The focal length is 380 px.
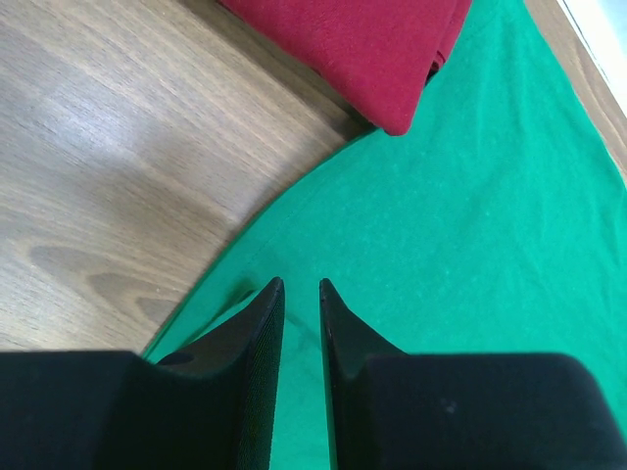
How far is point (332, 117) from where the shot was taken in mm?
214

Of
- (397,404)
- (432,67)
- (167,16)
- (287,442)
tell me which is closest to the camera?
(397,404)

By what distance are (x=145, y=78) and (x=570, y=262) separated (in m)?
0.335

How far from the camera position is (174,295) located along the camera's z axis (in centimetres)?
19.5

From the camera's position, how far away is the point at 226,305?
8.06 inches

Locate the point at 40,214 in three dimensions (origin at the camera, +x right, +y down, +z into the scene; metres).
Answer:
(-0.121, -0.011, 0.166)

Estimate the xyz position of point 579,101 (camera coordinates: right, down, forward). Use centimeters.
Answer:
(19.6, -10.3, 28.2)

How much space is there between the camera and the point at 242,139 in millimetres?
196

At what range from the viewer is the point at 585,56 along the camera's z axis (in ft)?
0.939

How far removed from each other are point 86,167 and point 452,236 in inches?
8.51

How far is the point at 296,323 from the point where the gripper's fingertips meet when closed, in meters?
0.080

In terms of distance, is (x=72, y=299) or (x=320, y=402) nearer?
(x=72, y=299)

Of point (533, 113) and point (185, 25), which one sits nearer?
point (185, 25)

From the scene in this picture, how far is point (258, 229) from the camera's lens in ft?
0.666

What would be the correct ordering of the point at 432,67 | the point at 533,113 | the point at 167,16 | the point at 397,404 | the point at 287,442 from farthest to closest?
the point at 533,113, the point at 287,442, the point at 432,67, the point at 167,16, the point at 397,404

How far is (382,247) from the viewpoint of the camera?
23.8 centimetres

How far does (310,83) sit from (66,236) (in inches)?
5.56

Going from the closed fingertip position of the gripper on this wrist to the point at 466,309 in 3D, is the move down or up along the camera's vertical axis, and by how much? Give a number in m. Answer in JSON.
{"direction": "down", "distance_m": 0.032}

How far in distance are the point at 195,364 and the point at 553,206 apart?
0.309 m

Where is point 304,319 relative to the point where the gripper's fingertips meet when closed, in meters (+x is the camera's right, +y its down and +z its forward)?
(-0.001, 0.028, 0.076)

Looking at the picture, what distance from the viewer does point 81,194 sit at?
0.171 metres

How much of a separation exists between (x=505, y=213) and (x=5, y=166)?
0.291m

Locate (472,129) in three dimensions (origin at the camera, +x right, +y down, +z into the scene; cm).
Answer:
(10.3, -7.2, 25.1)

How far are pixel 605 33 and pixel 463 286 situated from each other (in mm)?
225

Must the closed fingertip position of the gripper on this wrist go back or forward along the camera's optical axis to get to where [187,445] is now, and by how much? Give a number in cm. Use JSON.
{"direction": "back", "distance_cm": 9.9}

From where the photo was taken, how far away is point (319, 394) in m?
0.237

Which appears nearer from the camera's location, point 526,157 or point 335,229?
point 335,229
